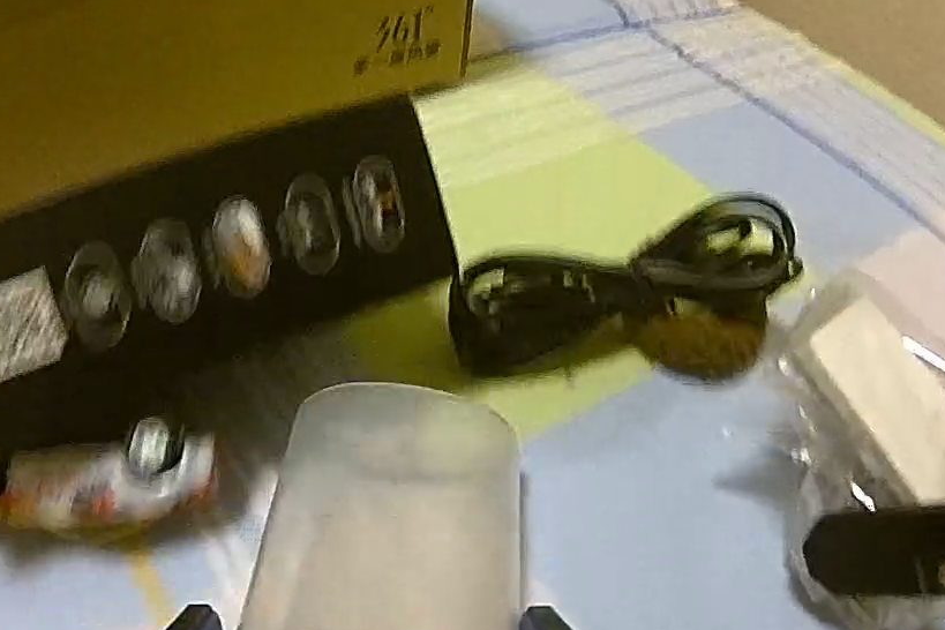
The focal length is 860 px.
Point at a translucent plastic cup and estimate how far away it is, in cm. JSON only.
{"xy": [381, 613], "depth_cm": 13.7}
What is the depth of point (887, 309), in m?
0.24
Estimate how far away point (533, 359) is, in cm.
21.5
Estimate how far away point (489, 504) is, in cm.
15.7
